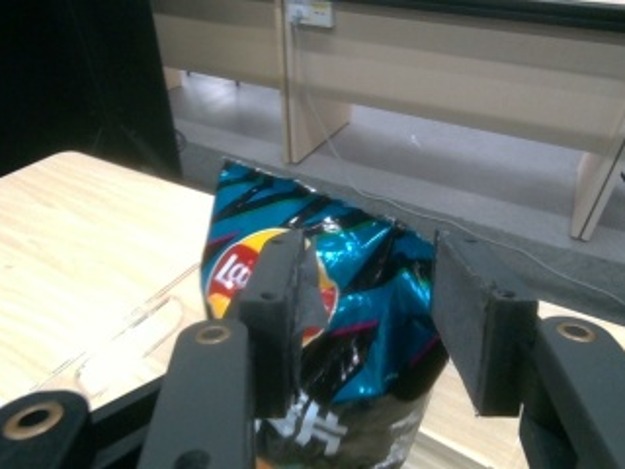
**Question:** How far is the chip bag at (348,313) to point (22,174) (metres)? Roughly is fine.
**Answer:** 0.61 m

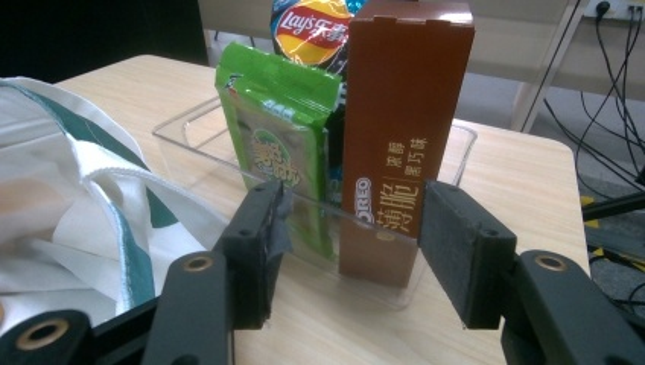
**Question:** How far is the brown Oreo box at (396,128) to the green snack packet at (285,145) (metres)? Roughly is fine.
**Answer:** 0.08 m

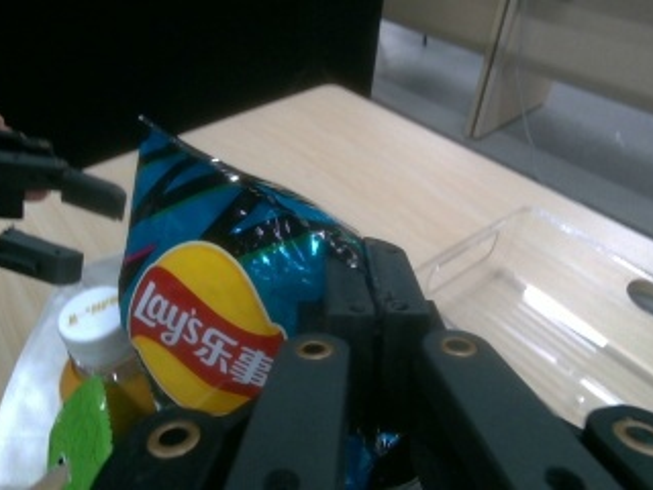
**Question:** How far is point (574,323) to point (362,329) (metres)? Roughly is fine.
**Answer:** 0.38 m

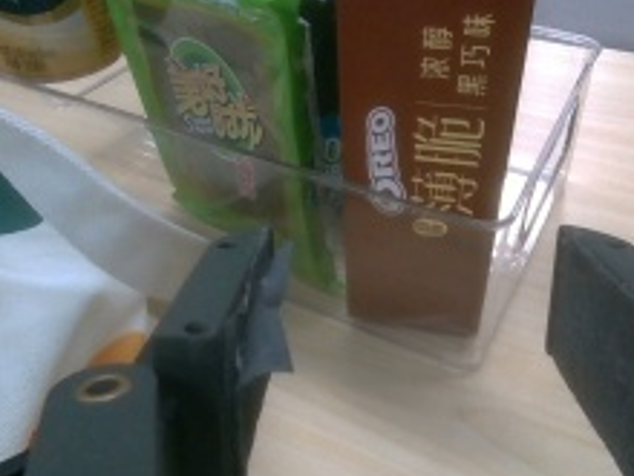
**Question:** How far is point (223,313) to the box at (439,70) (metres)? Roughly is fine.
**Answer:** 0.13 m

